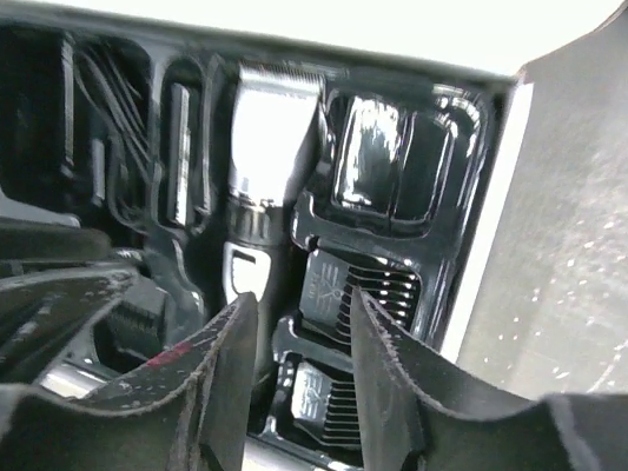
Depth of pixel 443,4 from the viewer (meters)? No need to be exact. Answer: Approximately 0.15 m.
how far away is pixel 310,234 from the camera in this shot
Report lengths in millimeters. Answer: About 203 mm from the camera.
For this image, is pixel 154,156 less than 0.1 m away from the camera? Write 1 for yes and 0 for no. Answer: 0
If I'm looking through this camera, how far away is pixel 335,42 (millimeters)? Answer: 171 mm from the camera.
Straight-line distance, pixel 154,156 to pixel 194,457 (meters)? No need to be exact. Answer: ~0.18 m
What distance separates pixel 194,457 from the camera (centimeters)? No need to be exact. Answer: Depth: 7 cm.
